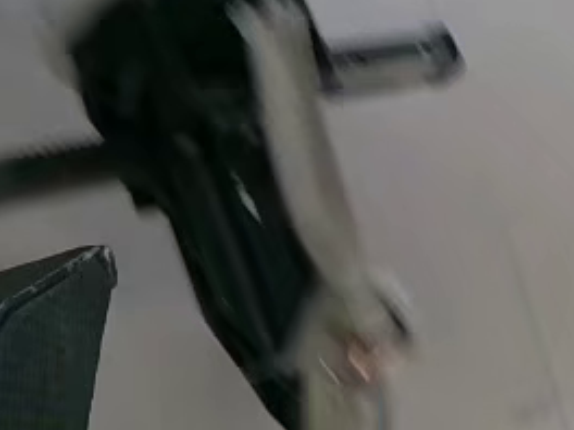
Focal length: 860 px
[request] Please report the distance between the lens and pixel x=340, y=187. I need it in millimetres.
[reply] Somewhere near 160 mm.
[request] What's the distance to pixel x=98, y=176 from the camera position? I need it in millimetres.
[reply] The camera is 197 mm from pixel x=98, y=176.
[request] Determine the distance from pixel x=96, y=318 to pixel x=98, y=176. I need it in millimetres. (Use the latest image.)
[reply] Best guess: 101 mm.
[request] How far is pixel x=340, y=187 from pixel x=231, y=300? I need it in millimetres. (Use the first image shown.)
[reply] 33 mm or so.
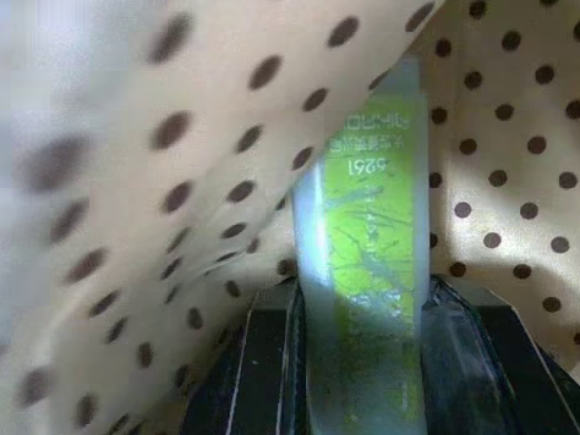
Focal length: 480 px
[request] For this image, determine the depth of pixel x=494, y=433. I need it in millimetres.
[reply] Depth: 59 mm.
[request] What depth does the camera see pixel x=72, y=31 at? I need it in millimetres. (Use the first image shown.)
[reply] Somewhere near 190 mm.
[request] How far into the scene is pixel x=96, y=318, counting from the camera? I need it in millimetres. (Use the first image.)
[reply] 100 mm, roughly.
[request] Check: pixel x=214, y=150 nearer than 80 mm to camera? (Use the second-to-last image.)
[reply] no
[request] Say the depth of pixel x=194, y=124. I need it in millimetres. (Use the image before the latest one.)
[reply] Maybe 173 mm.
